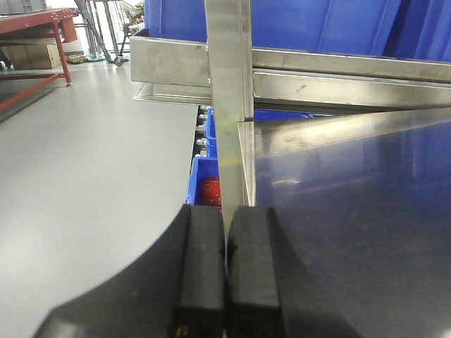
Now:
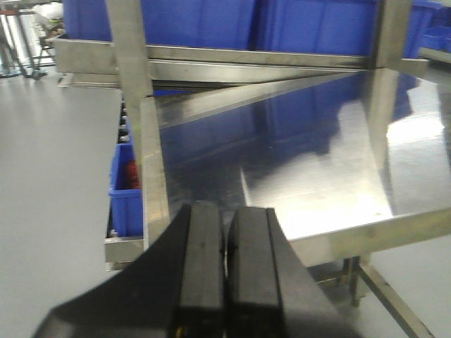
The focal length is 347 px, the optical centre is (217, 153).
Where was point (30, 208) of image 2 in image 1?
[100, 205]
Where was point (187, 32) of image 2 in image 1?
[304, 29]
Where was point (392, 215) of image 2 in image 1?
out of view
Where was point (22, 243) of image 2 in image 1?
[87, 246]
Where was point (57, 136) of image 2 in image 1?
[132, 128]
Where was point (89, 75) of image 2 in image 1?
[172, 86]
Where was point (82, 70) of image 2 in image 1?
[163, 80]
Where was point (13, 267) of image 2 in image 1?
[75, 273]
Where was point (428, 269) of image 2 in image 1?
out of view
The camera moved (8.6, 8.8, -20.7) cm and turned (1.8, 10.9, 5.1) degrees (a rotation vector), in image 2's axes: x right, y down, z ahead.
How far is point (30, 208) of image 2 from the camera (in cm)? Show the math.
In image 1: (100, 205)
Lens distortion: small
With the camera's turn undone = (100, 205) rotated by (-1.8, -10.9, -5.1) degrees = (26, 236)
Shift in y = 236 - 208 = 28 px
Pixels from centre = 236 - 153 = 83 px
Depth = (focal length × move down - pixels from centre × move ahead) / shift = (347 × 8.8 - 83 × (-20.7)) / 28 = (3053.6 - (-1718.1)) / 28 = 4771.7 / 28 = 170.4 cm
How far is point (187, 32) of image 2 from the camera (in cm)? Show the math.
In image 1: (304, 29)
Lens distortion: small
With the camera's turn undone = (304, 29) rotated by (-1.8, -10.9, -5.1) degrees = (225, 40)
Shift in x = 225 - 187 = 38 px
Pixels from centre = 225 - 217 = 8 px
Depth = (focal length × move right - pixels from centre × move ahead) / shift = (347 × 8.6 - 8 × (-20.7)) / 38 = (2984.2 - (-165.6)) / 38 = 3149.8 / 38 = 82.9 cm
